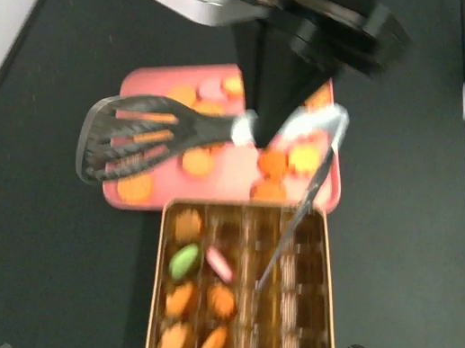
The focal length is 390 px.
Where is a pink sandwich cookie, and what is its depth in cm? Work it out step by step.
Pixel: (216, 261)
Edges: (207, 250), (231, 279)
Size in pixels = √((231 − 207)² + (279 − 250)²) = 38 px
Actual size ≈ 4.0 cm
Depth = focal length × actual size / size in pixels = 390 × 4.0 / 38 = 41.1 cm
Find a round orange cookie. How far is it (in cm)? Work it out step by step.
Pixel: (198, 163)
Edges: (182, 162), (213, 162)
Size in pixels = 213 − 182 = 31 px
Actual size ≈ 4.1 cm
Depth = focal length × actual size / size in pixels = 390 × 4.1 / 31 = 51.6 cm
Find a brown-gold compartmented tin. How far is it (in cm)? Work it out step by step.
Pixel: (285, 337)
Edges: (155, 282), (330, 282)
Size in pixels = 330 − 155 = 175 px
Actual size ≈ 18.0 cm
Depth = focal length × actual size / size in pixels = 390 × 18.0 / 175 = 40.1 cm
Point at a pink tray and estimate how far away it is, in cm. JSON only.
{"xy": [227, 185], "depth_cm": 50.9}
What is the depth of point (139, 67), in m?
0.625
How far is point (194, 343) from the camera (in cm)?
41.1
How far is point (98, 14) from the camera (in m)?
0.698
